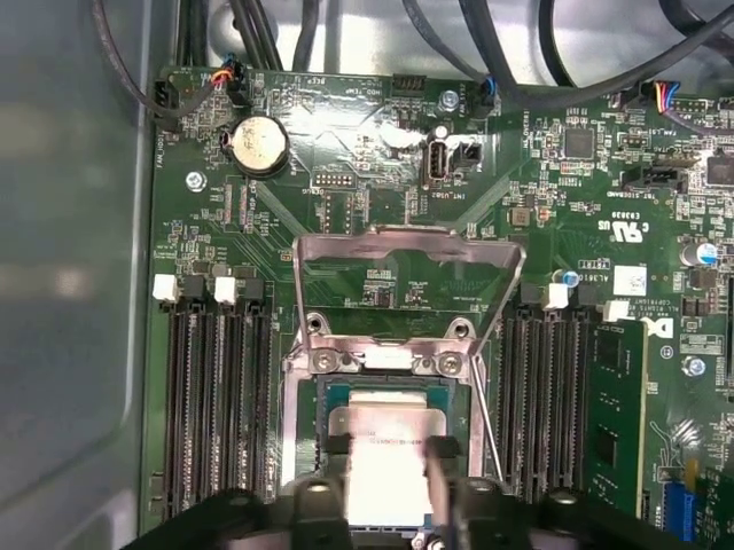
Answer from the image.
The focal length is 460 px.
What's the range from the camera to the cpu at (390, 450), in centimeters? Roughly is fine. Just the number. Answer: 15
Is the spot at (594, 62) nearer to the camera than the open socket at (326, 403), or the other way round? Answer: open socket at (326, 403)
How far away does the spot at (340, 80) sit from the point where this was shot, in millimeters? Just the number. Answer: 175
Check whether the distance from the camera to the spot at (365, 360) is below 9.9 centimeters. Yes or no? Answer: no
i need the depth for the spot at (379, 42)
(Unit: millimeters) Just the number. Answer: 190
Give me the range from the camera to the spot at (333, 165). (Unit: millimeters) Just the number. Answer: 175
